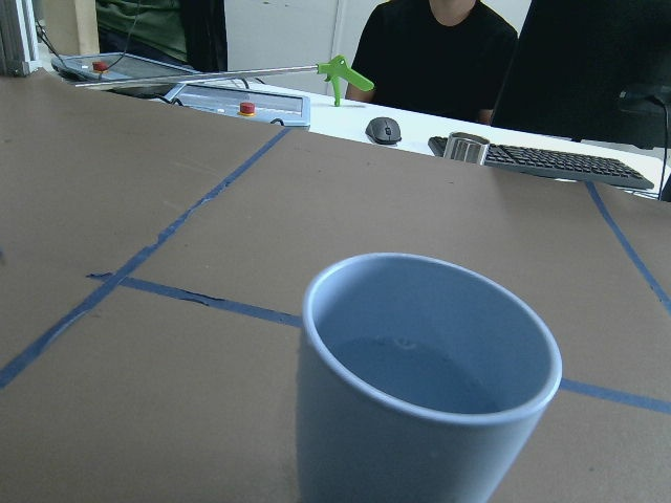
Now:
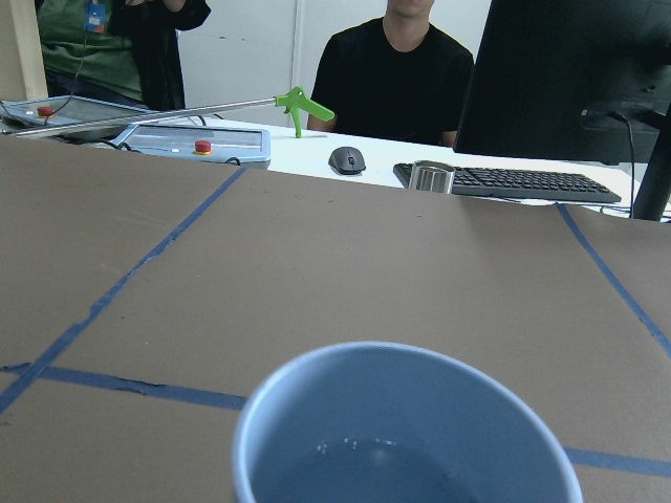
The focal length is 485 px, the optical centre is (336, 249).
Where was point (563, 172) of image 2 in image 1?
[598, 156]
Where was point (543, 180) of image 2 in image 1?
[577, 162]
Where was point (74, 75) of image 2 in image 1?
[126, 34]
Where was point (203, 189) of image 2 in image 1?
[251, 144]
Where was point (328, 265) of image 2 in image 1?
[364, 218]
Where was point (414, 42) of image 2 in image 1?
[459, 16]
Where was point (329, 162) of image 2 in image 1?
[366, 132]
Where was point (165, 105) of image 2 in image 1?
[208, 66]
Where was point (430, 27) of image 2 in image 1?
[476, 2]
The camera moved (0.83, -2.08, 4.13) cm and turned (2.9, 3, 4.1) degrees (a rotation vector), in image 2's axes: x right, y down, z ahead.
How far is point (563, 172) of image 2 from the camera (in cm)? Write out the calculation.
Same point in image 1: (598, 156)
Lens distortion: small
With the camera's turn undone = (598, 156) rotated by (-2.9, -3, -4.1) degrees = (558, 166)
Parallax in y = 166 - 172 = -6 px, too small to triangulate
Estimated depth: about 110.2 cm
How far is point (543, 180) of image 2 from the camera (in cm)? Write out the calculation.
Same point in image 1: (577, 162)
Lens distortion: small
With the camera's turn undone = (577, 162) rotated by (-2.9, -3, -4.1) degrees = (539, 173)
Parallax in y = 173 - 180 = -7 px, too small to triangulate
Estimated depth: about 101.0 cm
